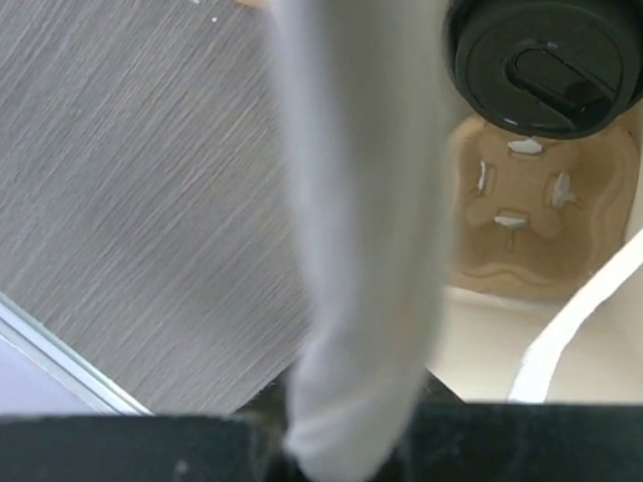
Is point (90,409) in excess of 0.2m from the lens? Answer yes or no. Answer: Yes
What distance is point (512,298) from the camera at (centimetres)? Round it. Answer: Around 35cm.
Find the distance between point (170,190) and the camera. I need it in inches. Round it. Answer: Its depth is about 15in.
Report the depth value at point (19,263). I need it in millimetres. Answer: Around 412mm.
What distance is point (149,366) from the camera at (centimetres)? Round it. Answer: It's about 42cm away.
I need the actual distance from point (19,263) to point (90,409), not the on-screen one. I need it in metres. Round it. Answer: The distance is about 0.12m.
